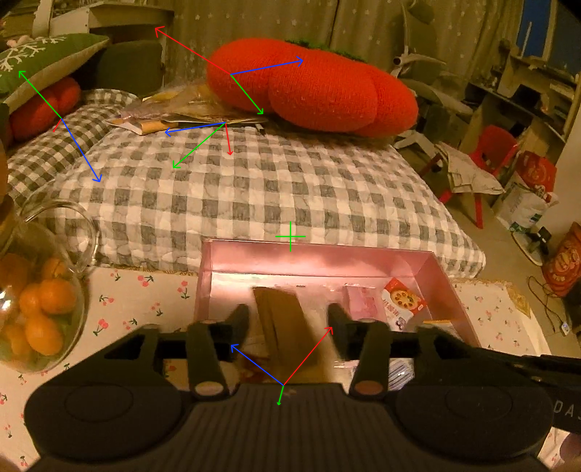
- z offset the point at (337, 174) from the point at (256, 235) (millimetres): 49
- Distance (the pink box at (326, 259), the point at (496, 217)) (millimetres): 1610
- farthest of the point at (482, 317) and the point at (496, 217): point at (496, 217)
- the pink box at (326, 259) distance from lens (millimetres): 270
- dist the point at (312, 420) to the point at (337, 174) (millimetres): 289
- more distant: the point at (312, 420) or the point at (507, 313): point at (507, 313)
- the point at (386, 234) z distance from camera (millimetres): 285
